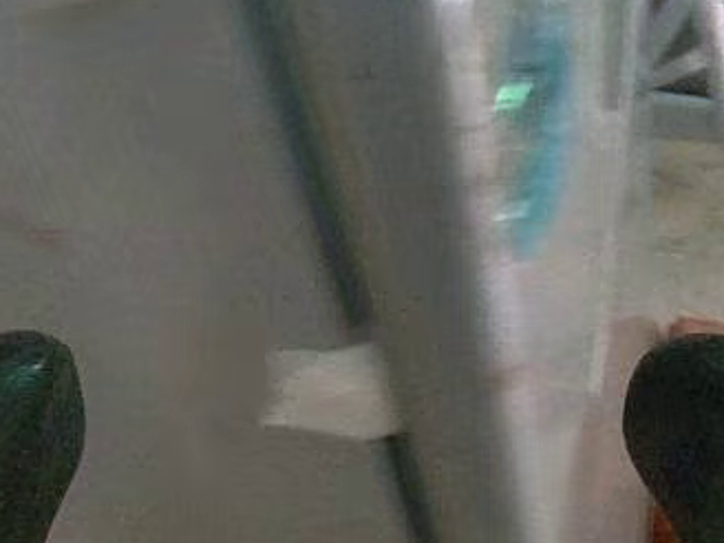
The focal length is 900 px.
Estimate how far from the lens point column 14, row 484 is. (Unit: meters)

0.079 m

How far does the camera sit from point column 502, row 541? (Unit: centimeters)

27.1 cm

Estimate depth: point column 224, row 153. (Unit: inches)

8.0 in

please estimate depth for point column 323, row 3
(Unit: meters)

0.168 m

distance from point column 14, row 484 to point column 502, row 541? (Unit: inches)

8.5 in

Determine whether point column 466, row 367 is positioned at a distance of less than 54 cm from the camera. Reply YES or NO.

YES

